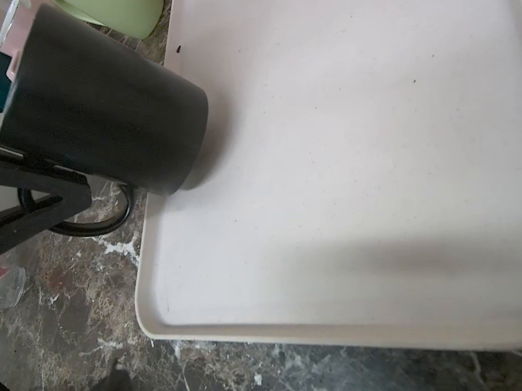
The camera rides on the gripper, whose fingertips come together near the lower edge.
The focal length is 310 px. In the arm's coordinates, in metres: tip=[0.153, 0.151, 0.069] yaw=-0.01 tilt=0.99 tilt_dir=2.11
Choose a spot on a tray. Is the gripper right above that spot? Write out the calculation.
Tray: pixel (386, 209)
Going straight down, the gripper lands at: (371, 361)
Offset right in the picture ≈ 0.015 m
Offset up in the picture ≈ 0.064 m
Picture right, in the arm's axes = (cos(yaw), sin(yaw)) = (cos(-0.01), sin(-0.01)) = (1.000, -0.010)
Picture up, in the arm's axes = (-sin(yaw), cos(yaw)) = (0.010, 1.000)
Move = offset right * picture right + offset up * picture up = 0.015 * (1.000, -0.010) + 0.064 * (0.010, 1.000) = (0.016, 0.064) m
Goal = tip + move = (0.153, 0.151) + (0.016, 0.064) = (0.169, 0.215) m
Distance to move = sqrt(0.016^2 + 0.064^2) = 0.066 m
Lined up (within 0.02 m)? 0.066 >= 0.02, so no
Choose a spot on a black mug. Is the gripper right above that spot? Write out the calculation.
Black mug: pixel (102, 113)
Going straight down, the gripper lands at: (371, 361)
Offset right in the picture ≈ -0.110 m
Offset up in the picture ≈ 0.122 m
Picture right, in the arm's axes = (cos(yaw), sin(yaw)) = (cos(-0.01), sin(-0.01)) = (1.000, -0.010)
Picture up, in the arm's axes = (-sin(yaw), cos(yaw)) = (0.010, 1.000)
Move = offset right * picture right + offset up * picture up = -0.110 * (1.000, -0.010) + 0.122 * (0.010, 1.000) = (-0.109, 0.123) m
Goal = tip + move = (0.153, 0.151) + (-0.109, 0.123) = (0.044, 0.274) m
Distance to move = sqrt((-0.109)^2 + 0.123^2) = 0.164 m
Lined up (within 0.02 m)? 0.164 >= 0.02, so no
